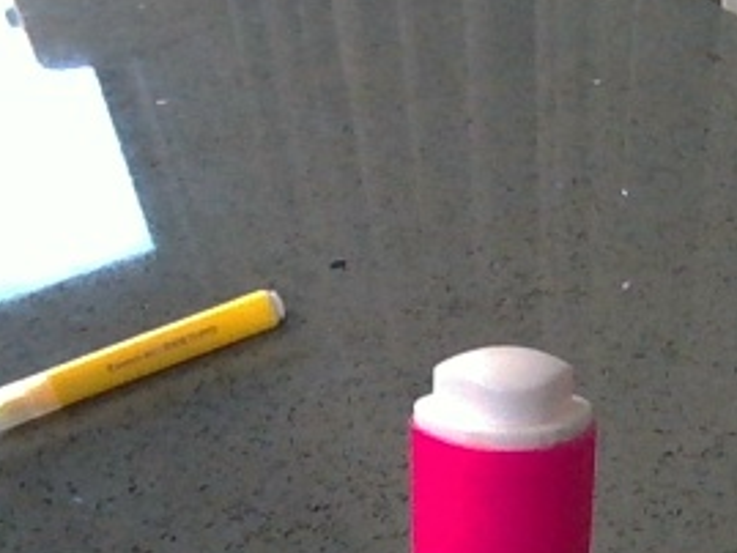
| the yellow marker located at <124, 362> z distance from camera (centimeters) | 43 |
| nearest to cam (the point at <157, 436>|the point at <571, 505>) | point at <571, 505> |
| depth to the point at <310, 198> (centimeters) | 54 |
